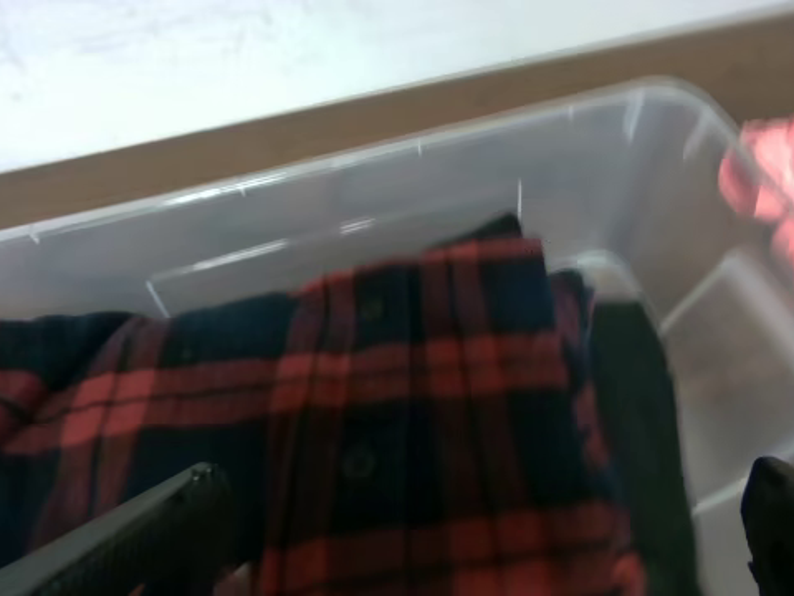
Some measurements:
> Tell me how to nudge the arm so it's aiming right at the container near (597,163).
right by 7.0 centimetres / up by 0.8 centimetres
